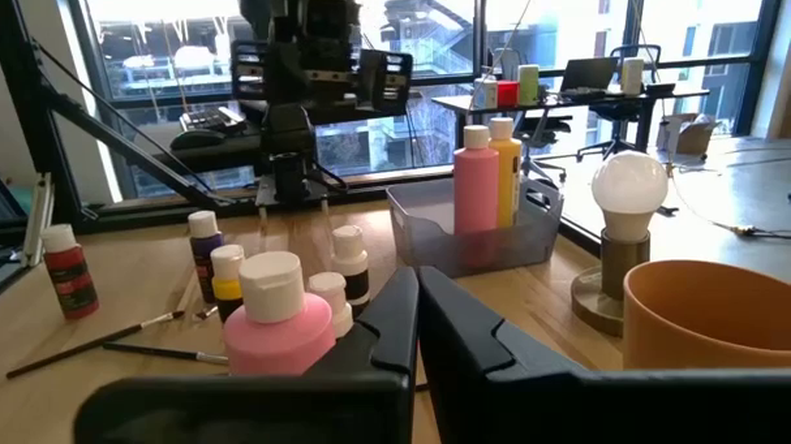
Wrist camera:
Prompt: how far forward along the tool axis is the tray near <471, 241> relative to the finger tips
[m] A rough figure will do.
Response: Depth-wise, along the approach, the tray near <471, 241> lies in front of the fingers by 0.34 metres.

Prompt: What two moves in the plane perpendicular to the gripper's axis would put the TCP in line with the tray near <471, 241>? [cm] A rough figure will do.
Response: To line the gripper up with the tray near <471, 241> in its own frame, it should move 9 centimetres right and 15 centimetres down.

